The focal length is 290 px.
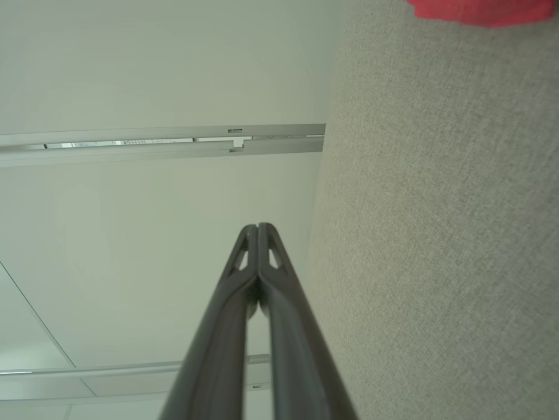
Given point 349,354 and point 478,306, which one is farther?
point 349,354

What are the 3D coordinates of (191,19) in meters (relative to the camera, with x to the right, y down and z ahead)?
(-0.163, -0.353, 0.507)

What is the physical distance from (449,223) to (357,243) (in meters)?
0.129

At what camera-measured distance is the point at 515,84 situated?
0.137m

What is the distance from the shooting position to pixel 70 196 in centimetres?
59.5

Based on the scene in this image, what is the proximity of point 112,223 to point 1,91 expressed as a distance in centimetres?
33.7

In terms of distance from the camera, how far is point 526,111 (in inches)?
5.24

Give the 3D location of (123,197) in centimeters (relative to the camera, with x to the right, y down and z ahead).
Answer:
(-37.1, -2.9, 64.2)

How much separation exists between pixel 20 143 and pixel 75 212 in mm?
181

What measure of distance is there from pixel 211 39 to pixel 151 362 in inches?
40.85

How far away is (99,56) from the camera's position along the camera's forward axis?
0.478 metres

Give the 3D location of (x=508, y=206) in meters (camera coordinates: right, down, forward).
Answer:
(0.108, -0.002, 0.145)

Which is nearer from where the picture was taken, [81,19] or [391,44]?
[391,44]

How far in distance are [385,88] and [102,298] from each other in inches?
34.45

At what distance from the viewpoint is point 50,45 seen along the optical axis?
0.454 meters

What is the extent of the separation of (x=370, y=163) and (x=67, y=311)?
3.071ft

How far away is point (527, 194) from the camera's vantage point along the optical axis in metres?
0.136

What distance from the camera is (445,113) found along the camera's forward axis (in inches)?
7.05

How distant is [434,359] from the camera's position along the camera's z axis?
0.196 metres

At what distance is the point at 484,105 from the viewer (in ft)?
0.504

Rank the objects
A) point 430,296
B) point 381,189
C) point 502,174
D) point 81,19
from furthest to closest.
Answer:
point 81,19
point 381,189
point 430,296
point 502,174

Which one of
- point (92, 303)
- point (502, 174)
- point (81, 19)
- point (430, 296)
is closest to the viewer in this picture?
point (502, 174)

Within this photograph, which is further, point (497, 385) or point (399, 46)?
point (399, 46)
